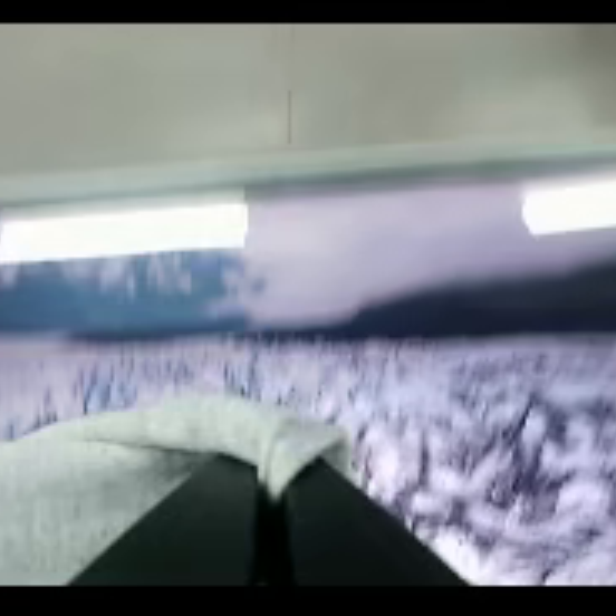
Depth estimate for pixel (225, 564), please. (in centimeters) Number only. 10
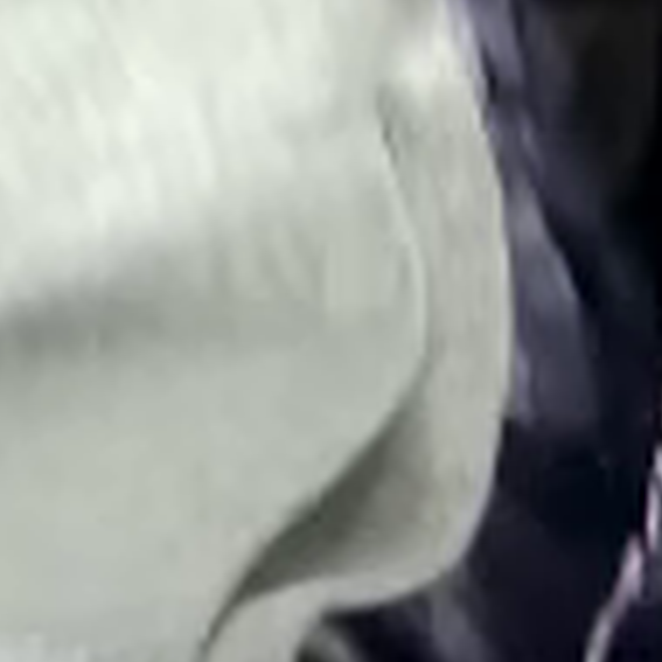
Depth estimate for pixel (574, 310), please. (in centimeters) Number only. 24
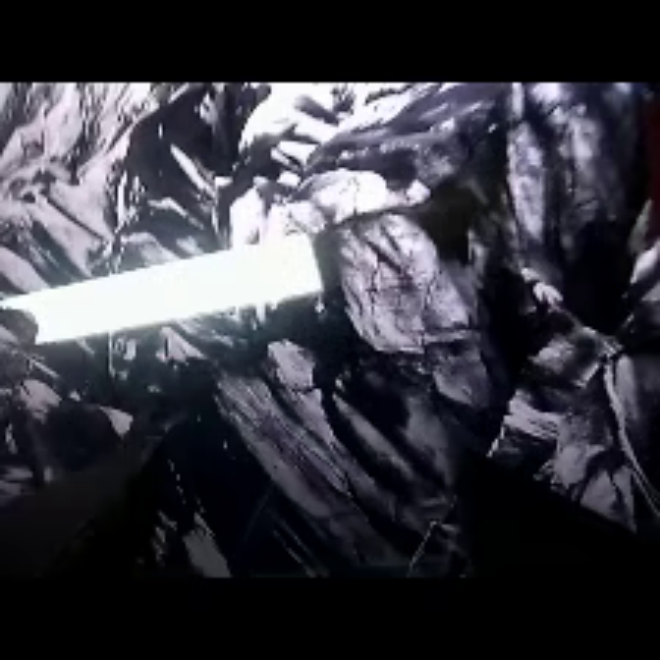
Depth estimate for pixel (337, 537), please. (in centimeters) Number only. 44
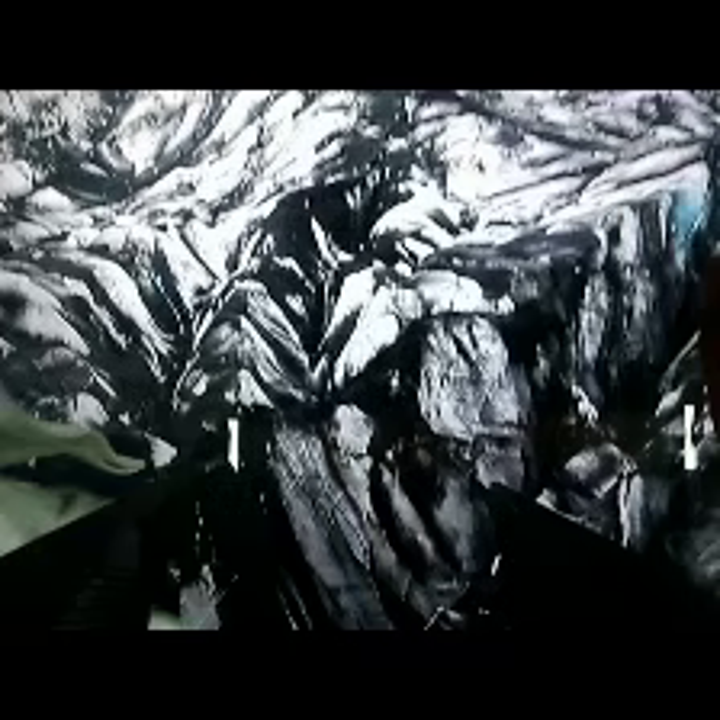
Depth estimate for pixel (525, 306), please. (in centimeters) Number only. 46
